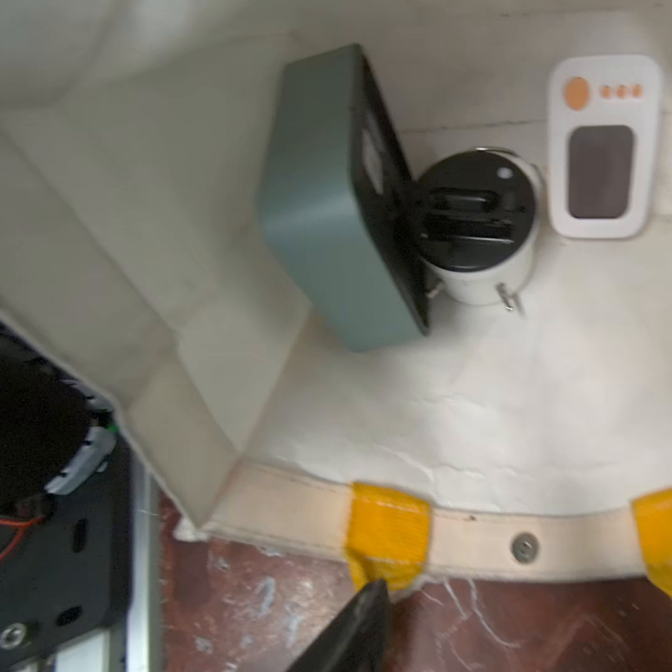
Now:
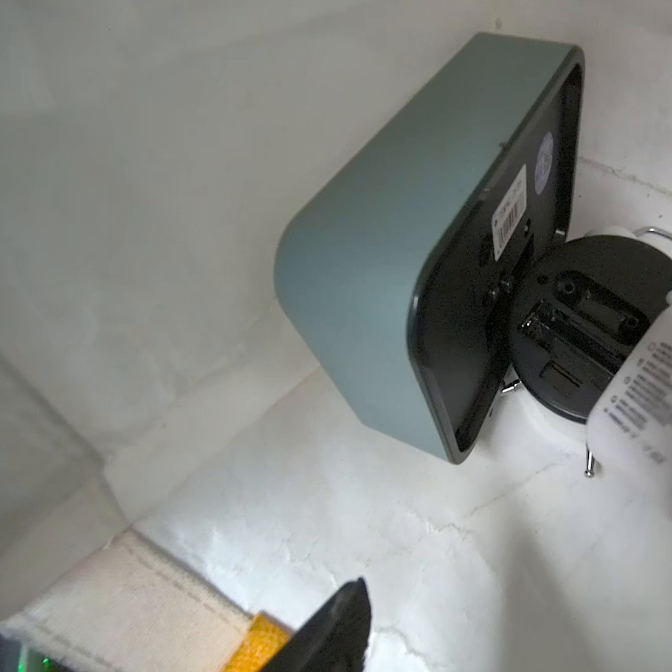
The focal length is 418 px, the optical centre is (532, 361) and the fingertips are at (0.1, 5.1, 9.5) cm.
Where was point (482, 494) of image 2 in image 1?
[450, 371]
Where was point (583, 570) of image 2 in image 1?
[537, 375]
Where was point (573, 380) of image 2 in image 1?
[472, 248]
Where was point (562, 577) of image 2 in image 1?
[527, 387]
